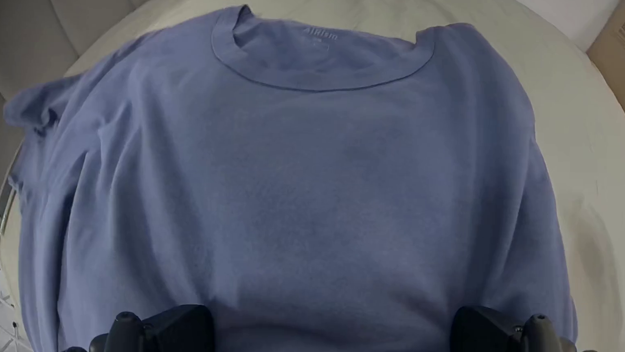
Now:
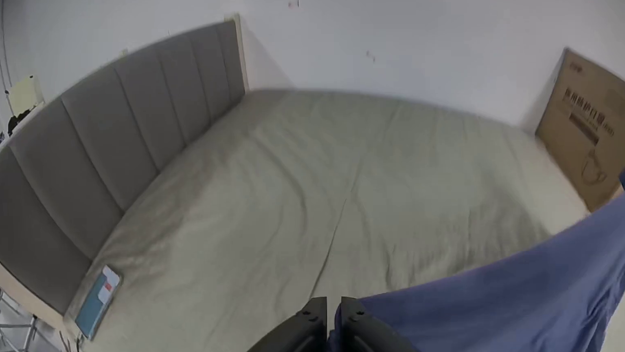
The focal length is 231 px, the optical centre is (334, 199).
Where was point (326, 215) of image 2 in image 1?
[383, 4]
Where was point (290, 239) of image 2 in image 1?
[326, 15]
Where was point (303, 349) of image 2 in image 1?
on the gripper
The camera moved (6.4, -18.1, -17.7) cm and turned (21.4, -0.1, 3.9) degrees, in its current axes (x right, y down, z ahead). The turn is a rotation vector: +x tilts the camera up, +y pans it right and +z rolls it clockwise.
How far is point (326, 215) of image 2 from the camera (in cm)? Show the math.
Match in image 1: (383, 4)
Lens distortion: too large to triangulate
Estimated depth ≈ 46.5 cm
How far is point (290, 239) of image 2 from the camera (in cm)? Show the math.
Match in image 1: (326, 15)
Lens distortion: too large to triangulate
Estimated depth ≈ 42.5 cm
